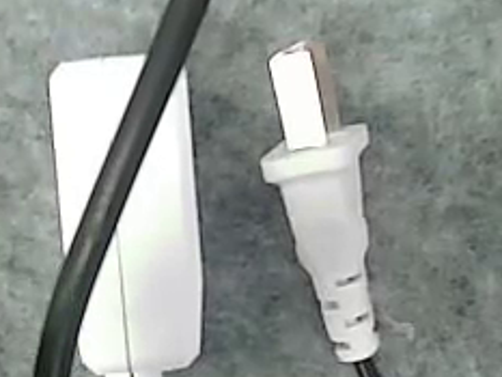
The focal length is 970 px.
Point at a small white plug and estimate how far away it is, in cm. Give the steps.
Location: (315, 166)
Edges: (308, 43), (323, 321)
Span in pixels = √((323 - 308)² + (321 - 43)²) = 278 px
Physical span ≈ 4.7 cm
Depth = focal length × physical span / span in pixels = 970 × 4.7 / 278 = 16.4 cm
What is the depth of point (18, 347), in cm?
18.2
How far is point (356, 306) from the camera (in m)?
0.16
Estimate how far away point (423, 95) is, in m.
0.17
